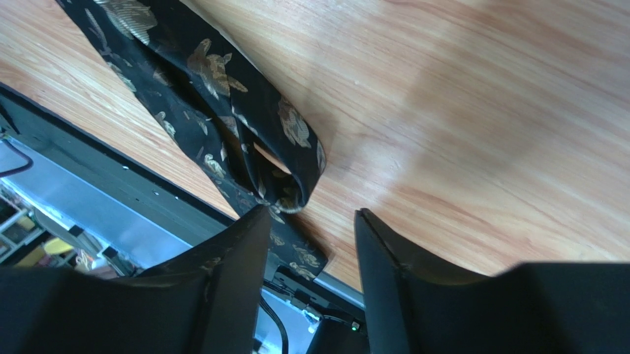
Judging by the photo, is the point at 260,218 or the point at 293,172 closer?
the point at 260,218

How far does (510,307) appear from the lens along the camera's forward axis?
0.121 ft

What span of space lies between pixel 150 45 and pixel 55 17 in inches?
5.30

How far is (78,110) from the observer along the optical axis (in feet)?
1.03

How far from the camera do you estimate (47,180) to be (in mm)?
585

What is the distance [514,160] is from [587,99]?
0.04 metres

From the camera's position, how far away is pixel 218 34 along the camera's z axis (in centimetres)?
15.8

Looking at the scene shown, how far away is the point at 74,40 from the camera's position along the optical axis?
0.23m

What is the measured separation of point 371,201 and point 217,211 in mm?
193

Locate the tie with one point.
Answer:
[222, 88]

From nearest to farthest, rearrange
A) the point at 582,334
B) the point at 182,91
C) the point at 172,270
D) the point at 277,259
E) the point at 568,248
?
1. the point at 582,334
2. the point at 172,270
3. the point at 568,248
4. the point at 182,91
5. the point at 277,259

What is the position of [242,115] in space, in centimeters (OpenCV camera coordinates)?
(-3.3, -2.9, 15.3)

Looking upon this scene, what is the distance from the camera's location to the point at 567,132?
4.67 inches

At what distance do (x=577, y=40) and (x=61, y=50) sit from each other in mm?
324

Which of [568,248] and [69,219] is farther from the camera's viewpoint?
[69,219]

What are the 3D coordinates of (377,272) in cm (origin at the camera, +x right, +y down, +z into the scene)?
(2.0, 2.9, 9.5)

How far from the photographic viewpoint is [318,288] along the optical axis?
342mm

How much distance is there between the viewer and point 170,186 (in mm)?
346
